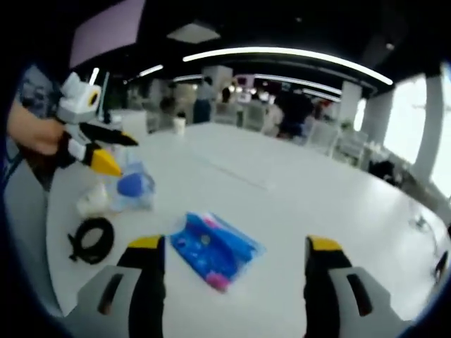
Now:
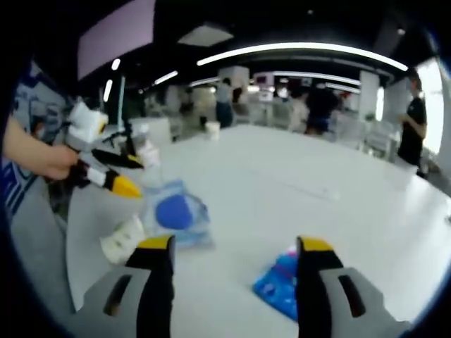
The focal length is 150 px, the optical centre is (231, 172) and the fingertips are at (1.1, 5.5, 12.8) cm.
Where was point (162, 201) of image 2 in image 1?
[123, 177]
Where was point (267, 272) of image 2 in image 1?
[182, 229]
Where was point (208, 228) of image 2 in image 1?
[151, 197]
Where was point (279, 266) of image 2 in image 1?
[190, 224]
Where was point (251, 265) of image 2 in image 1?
[175, 225]
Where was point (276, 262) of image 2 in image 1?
[187, 219]
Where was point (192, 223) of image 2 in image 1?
[141, 193]
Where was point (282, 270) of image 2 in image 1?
[192, 228]
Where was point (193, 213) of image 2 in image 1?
[144, 186]
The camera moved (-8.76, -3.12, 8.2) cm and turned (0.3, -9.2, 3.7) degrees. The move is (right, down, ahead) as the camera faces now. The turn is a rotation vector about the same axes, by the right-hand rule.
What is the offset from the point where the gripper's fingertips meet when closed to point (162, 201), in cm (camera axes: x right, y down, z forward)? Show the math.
Same point in image 1: (123, 177)
Lens distortion: noticeable, but triangulation still works here
With the camera's turn undone = (123, 177) rotated by (-0.3, 9.2, -3.7) degrees = (156, 183)
Parallax in y = 183 - 201 = -18 px
Pixels from centre = 183 - 172 = 11 px
Depth = (focal length * move down - pixels from centre * move ahead) / parallax = (150 * (-3.12) - 11 * 8.2) / (-18) = (-468 - 90.2) / (-18) = -558.2 / (-18) = 31.0 cm
Right of the camera: about -15.8 cm
Down from the camera: about 6.7 cm
From the fingertips = (right, down, depth) - fingertips = (-15.8, 6.7, 31.0) - (1.1, 5.5, 12.8) = (-16.9, 1.2, 18.2) cm
Would the fingertips close on that exact spot? no
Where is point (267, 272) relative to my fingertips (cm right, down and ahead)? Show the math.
Same point in image 1: (182, 229)
Lens distortion: too large to triangulate
Depth: about 16.5 cm
Right of the camera: about 4.8 cm
Down from the camera: about 13.6 cm
From the fingertips = (right, down, depth) - fingertips = (4.8, 13.6, 16.5) - (1.1, 5.5, 12.8) = (3.7, 8.1, 3.7) cm
Would the fingertips close on that exact spot? no
